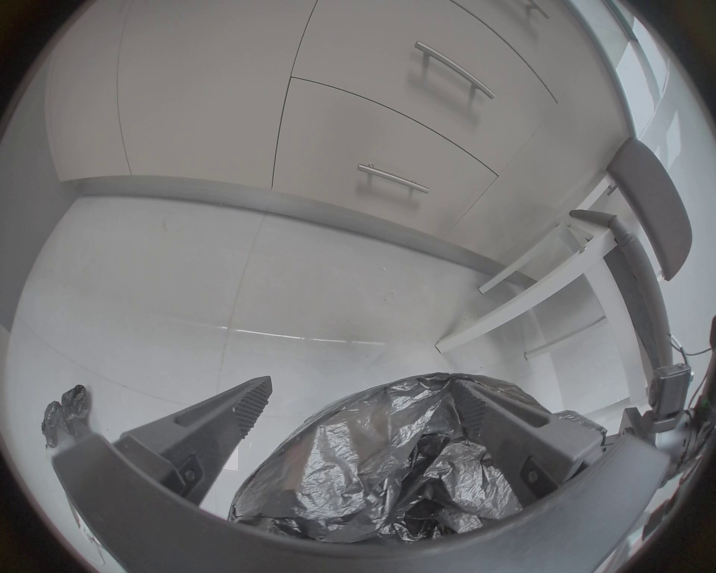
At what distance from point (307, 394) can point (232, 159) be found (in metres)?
0.456

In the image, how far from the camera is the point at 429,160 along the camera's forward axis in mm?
324

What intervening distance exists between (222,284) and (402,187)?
16.52 inches

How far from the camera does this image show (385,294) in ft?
1.554

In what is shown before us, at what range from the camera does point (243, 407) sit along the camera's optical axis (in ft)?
0.220

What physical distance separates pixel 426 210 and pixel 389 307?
0.251m

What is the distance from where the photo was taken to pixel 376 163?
1.090 feet

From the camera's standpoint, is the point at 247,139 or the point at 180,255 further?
the point at 180,255

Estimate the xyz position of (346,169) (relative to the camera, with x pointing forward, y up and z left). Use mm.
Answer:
(340, 229, 22)

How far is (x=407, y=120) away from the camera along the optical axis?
0.261 m

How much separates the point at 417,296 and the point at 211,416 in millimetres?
514

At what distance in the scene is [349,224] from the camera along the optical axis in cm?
53.2

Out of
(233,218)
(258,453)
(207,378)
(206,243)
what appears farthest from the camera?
(233,218)

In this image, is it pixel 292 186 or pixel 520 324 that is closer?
pixel 292 186

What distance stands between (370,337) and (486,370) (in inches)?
15.04

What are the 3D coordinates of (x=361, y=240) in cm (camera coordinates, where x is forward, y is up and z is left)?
(55.1, 13.6, -1.1)

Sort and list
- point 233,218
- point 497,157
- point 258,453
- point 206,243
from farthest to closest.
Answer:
1. point 233,218
2. point 206,243
3. point 497,157
4. point 258,453

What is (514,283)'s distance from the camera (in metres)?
0.849

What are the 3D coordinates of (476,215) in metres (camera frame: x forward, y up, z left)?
(0.438, 0.187, -0.313)

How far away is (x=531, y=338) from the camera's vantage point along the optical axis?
2.192ft

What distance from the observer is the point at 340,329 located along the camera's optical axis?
1.254 feet

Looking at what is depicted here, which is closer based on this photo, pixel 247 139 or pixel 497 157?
pixel 247 139

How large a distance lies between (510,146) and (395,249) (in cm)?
41.0
